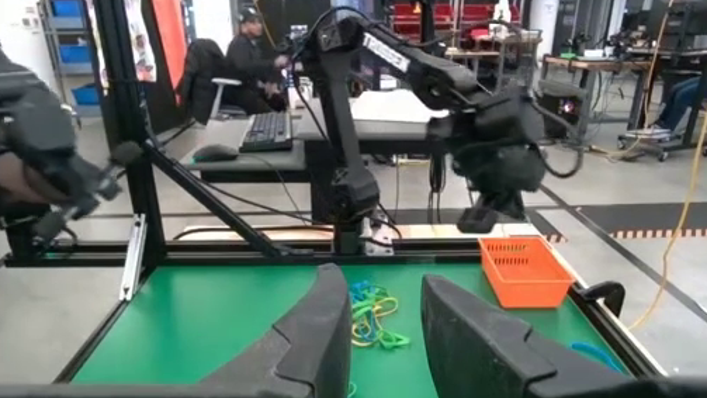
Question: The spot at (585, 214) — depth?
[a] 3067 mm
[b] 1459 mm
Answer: [a]

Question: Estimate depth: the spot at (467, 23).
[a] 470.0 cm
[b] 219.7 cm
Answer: [a]

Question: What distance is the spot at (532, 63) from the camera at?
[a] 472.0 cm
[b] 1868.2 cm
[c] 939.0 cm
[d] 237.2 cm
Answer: [a]

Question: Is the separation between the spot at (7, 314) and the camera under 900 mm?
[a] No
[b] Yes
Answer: [a]

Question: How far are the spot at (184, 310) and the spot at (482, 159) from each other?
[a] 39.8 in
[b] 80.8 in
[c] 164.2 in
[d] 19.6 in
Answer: [d]

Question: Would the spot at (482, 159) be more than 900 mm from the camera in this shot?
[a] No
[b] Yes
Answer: [a]

